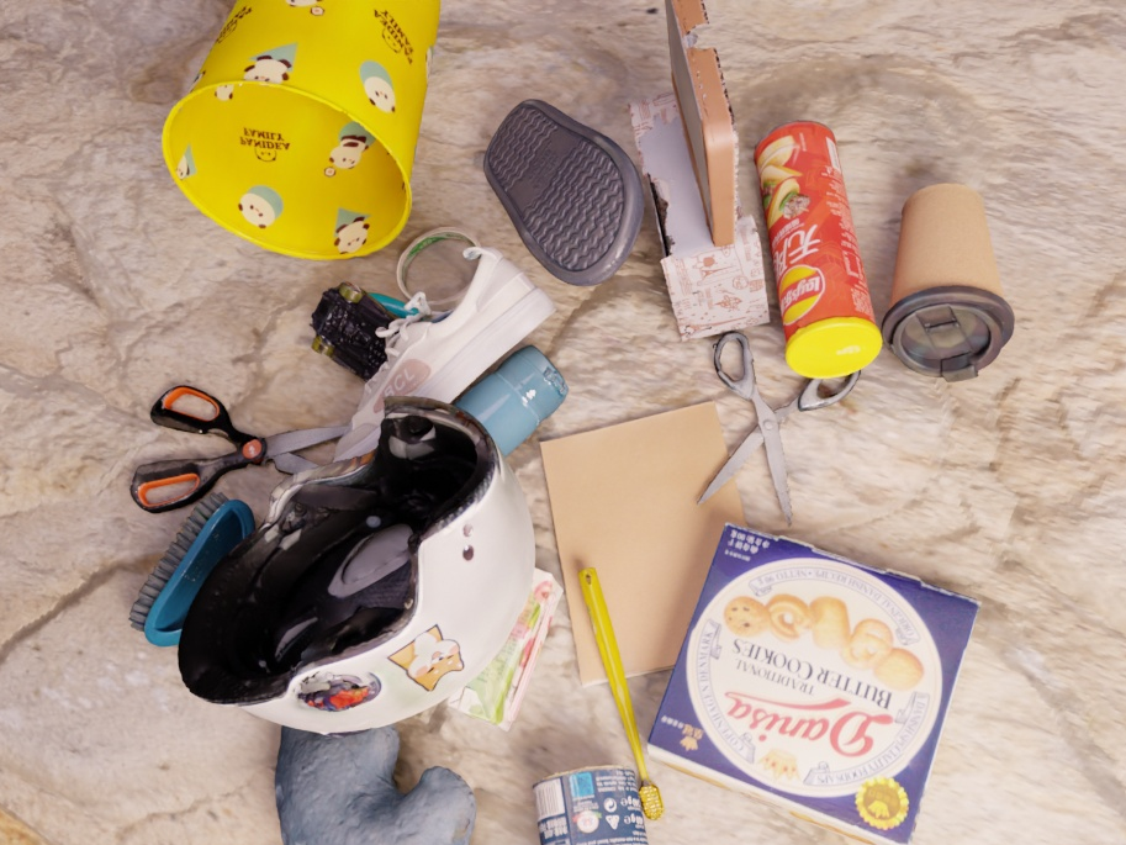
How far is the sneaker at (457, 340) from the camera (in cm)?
93.2
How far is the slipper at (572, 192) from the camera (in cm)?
97.4
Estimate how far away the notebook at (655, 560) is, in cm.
89.5
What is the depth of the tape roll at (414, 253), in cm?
106.2
